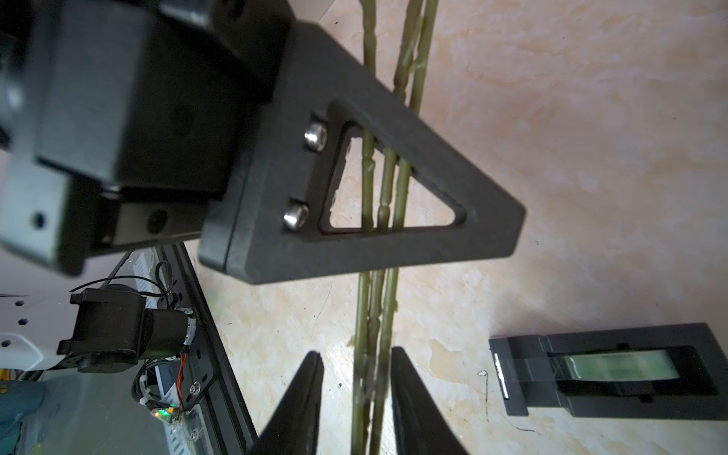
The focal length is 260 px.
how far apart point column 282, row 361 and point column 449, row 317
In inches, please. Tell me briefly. 8.2 in
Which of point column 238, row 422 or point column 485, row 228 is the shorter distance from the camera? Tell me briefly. Point column 485, row 228, it seems.
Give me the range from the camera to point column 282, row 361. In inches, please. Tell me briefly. Maybe 12.5 in.
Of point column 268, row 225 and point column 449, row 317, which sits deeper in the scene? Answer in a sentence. That would be point column 449, row 317.
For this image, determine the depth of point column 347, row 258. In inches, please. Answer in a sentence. I'd say 2.8 in.
